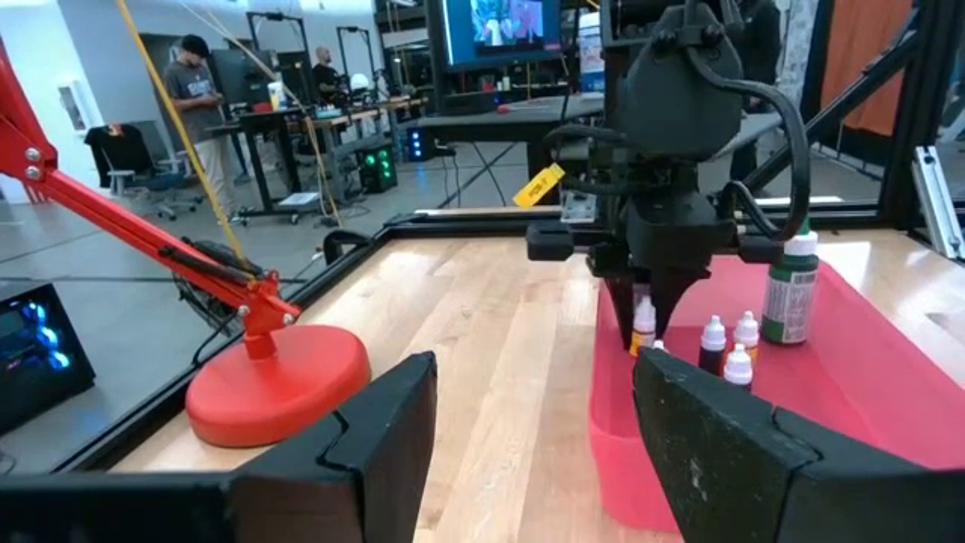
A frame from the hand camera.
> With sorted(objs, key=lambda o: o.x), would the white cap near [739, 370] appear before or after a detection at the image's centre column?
after
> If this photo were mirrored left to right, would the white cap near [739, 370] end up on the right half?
no
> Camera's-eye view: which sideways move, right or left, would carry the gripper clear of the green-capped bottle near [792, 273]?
left
